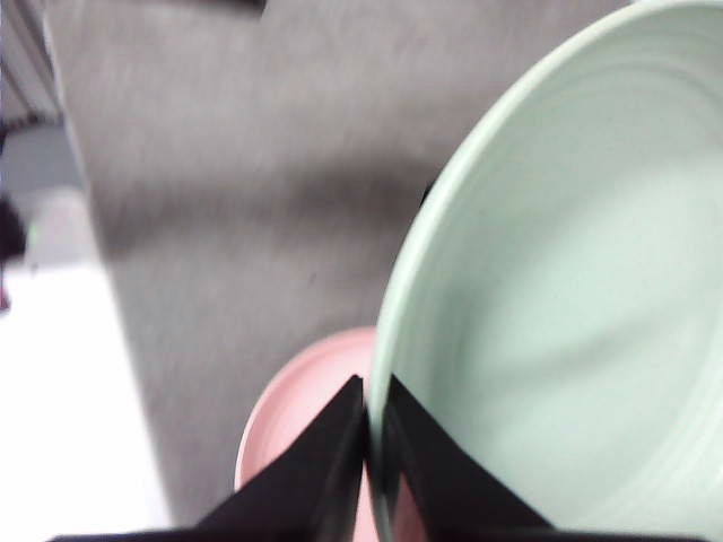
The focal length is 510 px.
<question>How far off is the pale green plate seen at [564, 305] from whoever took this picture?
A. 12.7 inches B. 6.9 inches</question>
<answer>B</answer>
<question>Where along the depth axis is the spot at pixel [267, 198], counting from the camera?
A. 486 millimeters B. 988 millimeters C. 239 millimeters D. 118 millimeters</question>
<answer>A</answer>
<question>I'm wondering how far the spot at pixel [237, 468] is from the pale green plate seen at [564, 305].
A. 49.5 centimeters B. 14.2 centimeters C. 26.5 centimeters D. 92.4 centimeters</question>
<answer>C</answer>
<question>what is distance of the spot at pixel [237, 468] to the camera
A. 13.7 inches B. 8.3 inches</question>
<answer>A</answer>
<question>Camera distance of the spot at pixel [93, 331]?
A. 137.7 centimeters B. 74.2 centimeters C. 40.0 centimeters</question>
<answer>C</answer>
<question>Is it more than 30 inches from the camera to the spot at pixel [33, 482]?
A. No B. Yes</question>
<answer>A</answer>
